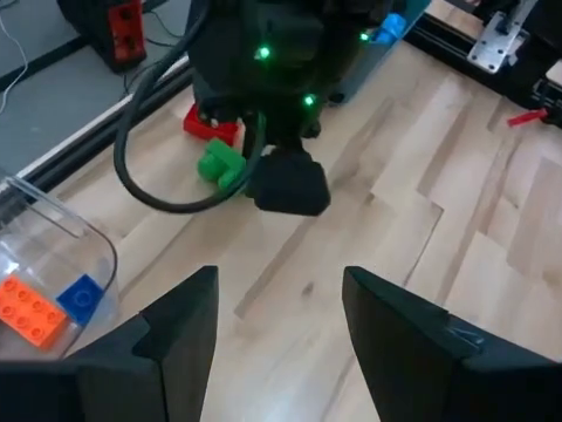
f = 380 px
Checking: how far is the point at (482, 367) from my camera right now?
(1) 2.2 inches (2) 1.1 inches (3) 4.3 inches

1

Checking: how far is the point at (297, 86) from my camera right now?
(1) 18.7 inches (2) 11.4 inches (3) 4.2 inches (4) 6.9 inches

2

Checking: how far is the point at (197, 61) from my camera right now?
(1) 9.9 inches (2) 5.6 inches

1

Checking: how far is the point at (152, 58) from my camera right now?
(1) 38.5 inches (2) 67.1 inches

2

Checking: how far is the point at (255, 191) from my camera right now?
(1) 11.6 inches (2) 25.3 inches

1

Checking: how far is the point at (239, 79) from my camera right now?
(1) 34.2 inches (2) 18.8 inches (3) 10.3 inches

3

